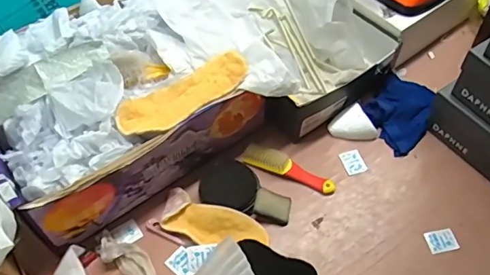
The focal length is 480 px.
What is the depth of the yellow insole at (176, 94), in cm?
68.6
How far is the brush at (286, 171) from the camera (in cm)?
78.1
